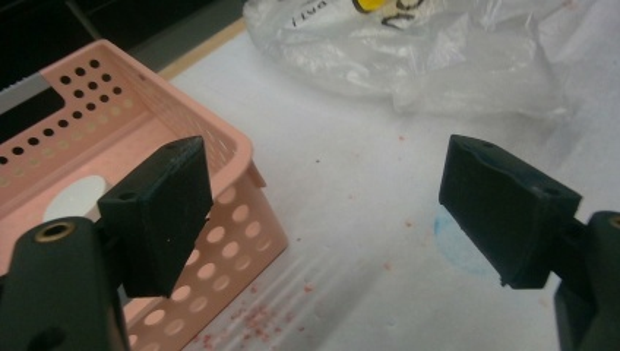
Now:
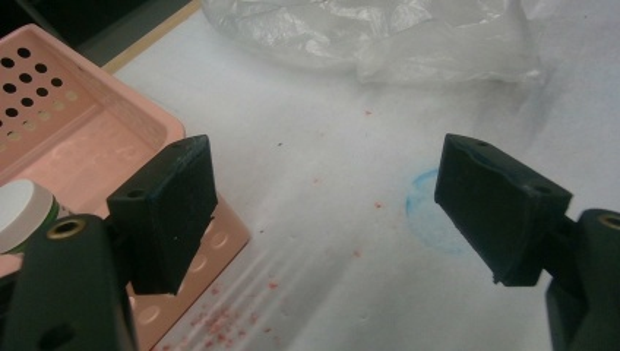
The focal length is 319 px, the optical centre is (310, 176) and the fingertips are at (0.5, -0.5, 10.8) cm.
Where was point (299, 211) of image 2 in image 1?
[334, 223]
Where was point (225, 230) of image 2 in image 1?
[268, 235]
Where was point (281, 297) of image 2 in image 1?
[315, 300]
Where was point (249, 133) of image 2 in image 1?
[289, 149]
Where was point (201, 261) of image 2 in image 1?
[245, 261]
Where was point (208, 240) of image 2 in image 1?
[254, 243]
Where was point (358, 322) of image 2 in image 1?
[387, 328]
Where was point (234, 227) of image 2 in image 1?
[275, 233]
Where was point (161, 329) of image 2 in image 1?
[205, 320]
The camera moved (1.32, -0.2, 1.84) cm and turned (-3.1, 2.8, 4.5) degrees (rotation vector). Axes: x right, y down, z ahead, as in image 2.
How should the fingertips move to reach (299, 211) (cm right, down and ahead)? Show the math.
Same point in image 1: (334, 223)
Lens distortion: small
Corrected for the turn = (334, 223) rotated by (3.1, -2.8, -4.5) degrees = (321, 204)
Parallax in x = 321 - 299 = 22 px
Pixels from centre = 321 - 310 = 11 px
Depth = (focal length * move right - pixels from centre * move ahead) / parallax = (319 * 1.32 - 11 * 1.84) / 22 = (421.08 - 20.24) / 22 = 400.84 / 22 = 18.2 cm
Right of the camera = (x - centre x) * depth / focal length = (299 - 310) * 18.2 / 319 = -0.6 cm
Down from the camera = (y - centre y) * depth / focal length = (211 - 176) * 18.2 / 319 = 2.0 cm
Offset = (right, down, depth) - fingertips = (-0.6, 2.0, 18.2) - (0.5, -0.5, 10.8) = (-1.1, 2.5, 7.4) cm
Between the fingers? no
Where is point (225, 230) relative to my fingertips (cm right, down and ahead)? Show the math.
Same point in image 1: (268, 235)
Lens distortion: small
Corrected for the turn = (268, 235) rotated by (3.1, -2.8, -4.5) degrees = (257, 221)
Parallax in x = 257 - 225 = 32 px
Pixels from centre = 257 - 310 = -53 px
Depth = (focal length * move right - pixels from centre * move ahead) / parallax = (319 * 1.32 - (-53) * 1.84) / 32 = (421.08 - (-97.52)) / 32 = 518.6 / 32 = 16.2 cm
Right of the camera = (x - centre x) * depth / focal length = (225 - 310) * 16.2 / 319 = -4.3 cm
Down from the camera = (y - centre y) * depth / focal length = (230 - 176) * 16.2 / 319 = 2.7 cm
Offset = (right, down, depth) - fingertips = (-4.3, 2.7, 16.2) - (0.5, -0.5, 10.8) = (-4.8, 3.2, 5.4) cm
Between the fingers? no
